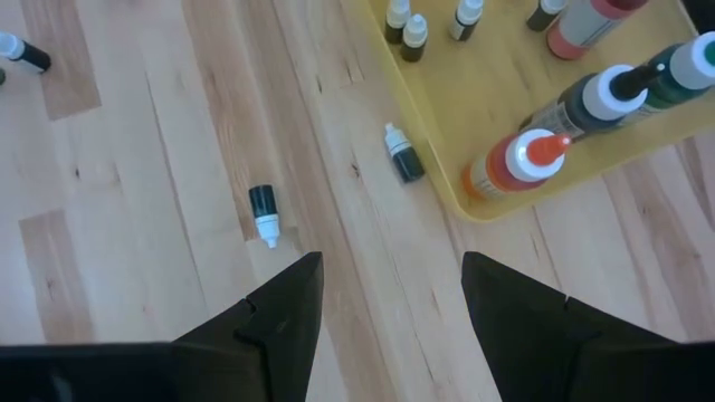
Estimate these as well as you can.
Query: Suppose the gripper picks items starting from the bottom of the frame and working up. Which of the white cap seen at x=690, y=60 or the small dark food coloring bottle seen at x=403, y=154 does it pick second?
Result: the white cap
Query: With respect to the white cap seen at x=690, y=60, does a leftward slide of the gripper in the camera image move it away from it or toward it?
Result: away from it
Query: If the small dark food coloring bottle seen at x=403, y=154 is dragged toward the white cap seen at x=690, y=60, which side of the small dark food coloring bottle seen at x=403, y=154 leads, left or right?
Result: right
